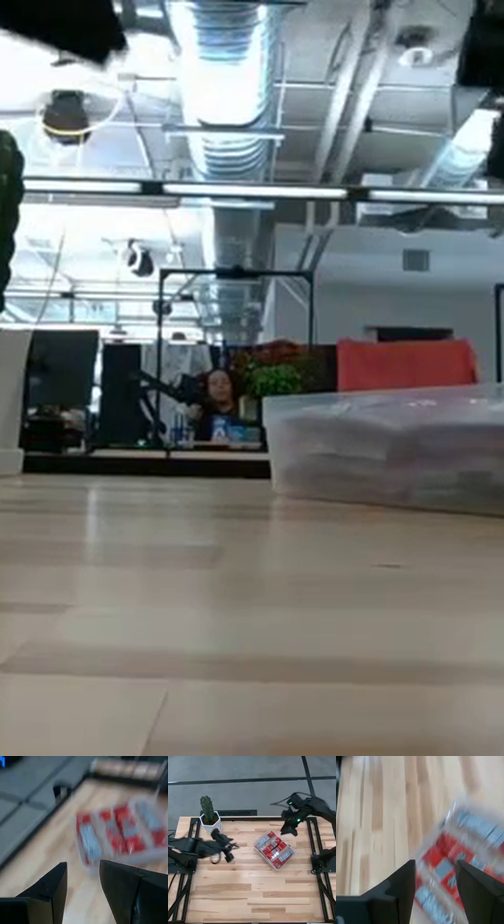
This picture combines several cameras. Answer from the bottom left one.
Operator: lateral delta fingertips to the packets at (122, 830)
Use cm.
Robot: 13.2 centimeters right.
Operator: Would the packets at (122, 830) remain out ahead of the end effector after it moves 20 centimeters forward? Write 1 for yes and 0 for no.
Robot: 1
